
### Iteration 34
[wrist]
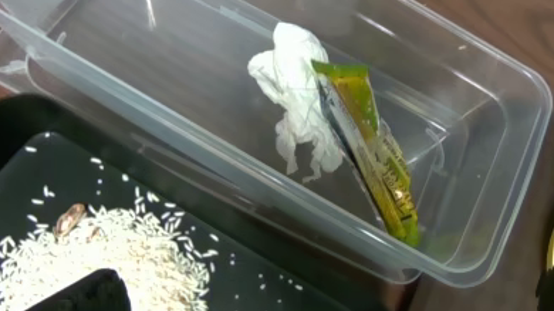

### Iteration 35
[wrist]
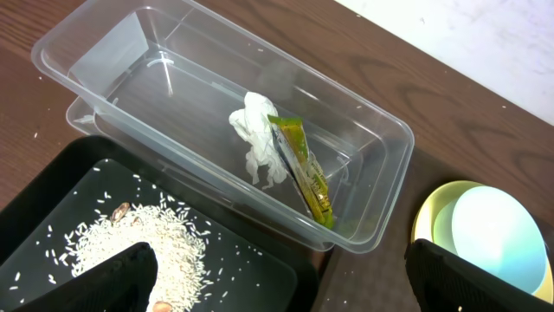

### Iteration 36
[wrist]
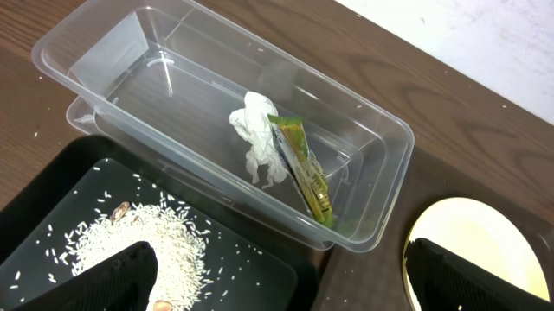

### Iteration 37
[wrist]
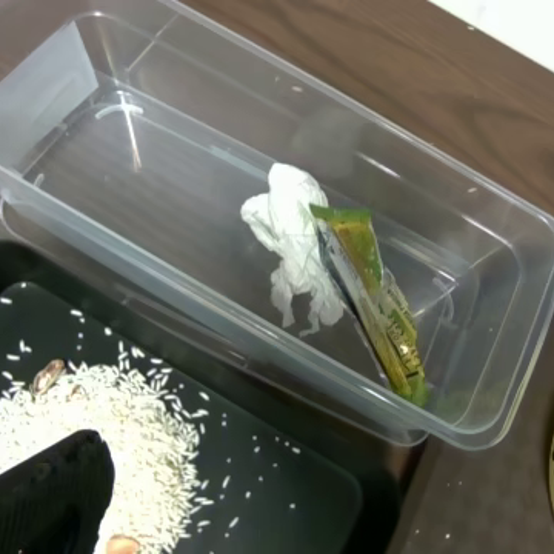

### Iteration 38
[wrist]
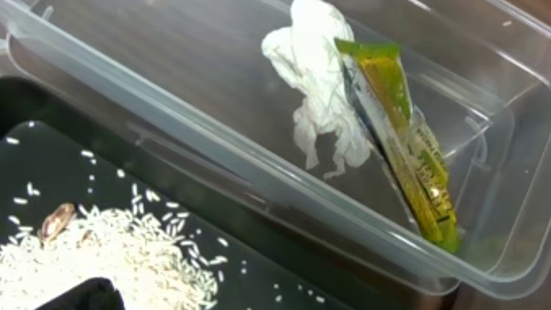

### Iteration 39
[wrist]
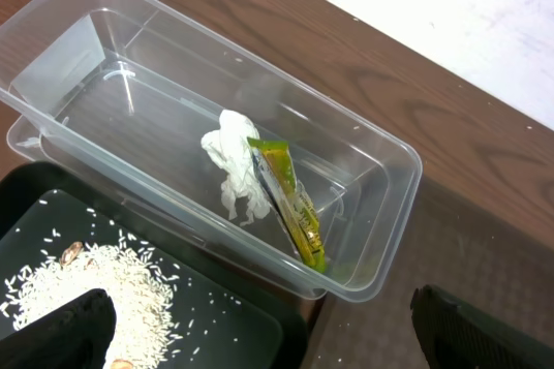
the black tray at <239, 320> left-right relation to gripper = left
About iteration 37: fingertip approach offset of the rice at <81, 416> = 14.7 centimetres
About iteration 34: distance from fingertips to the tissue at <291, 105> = 21.9 centimetres
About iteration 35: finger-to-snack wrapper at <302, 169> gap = 20.5 centimetres
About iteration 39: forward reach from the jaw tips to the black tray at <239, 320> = 14.2 centimetres
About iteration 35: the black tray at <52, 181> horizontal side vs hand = left
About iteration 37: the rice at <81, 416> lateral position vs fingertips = 14.1 centimetres left
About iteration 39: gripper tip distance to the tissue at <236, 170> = 21.8 centimetres
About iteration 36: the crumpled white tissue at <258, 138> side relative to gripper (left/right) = left
